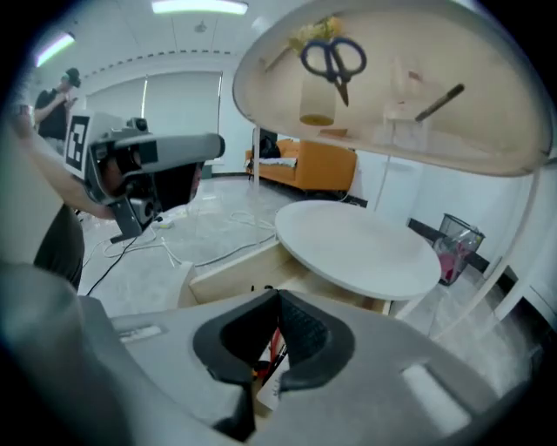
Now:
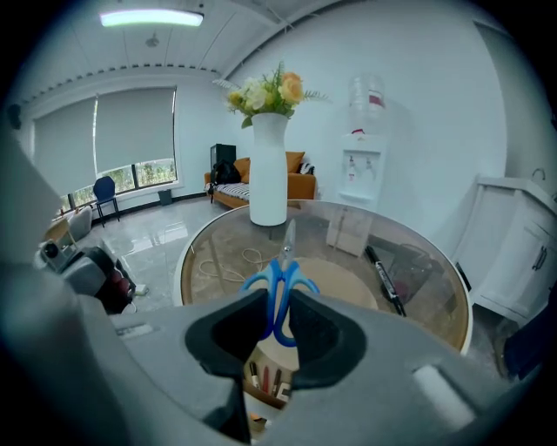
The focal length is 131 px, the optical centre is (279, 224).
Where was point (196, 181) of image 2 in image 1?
[236, 161]
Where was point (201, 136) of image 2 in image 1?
[245, 118]
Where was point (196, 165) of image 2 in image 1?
[238, 145]
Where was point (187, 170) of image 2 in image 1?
[228, 149]
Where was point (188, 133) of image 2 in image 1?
[232, 115]
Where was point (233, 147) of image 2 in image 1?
[275, 130]
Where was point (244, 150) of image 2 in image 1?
[285, 132]
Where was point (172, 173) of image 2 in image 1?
hidden
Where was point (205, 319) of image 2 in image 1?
on the gripper
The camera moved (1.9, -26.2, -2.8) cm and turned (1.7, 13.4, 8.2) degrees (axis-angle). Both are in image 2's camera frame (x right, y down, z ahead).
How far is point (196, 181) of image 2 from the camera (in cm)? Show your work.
Match in image 1: (236, 161)
Lens distortion: too large to triangulate
Estimated depth ≈ 262.0 cm
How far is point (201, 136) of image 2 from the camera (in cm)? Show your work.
Match in image 1: (245, 118)
Lens distortion: too large to triangulate
Estimated depth ≈ 233.1 cm
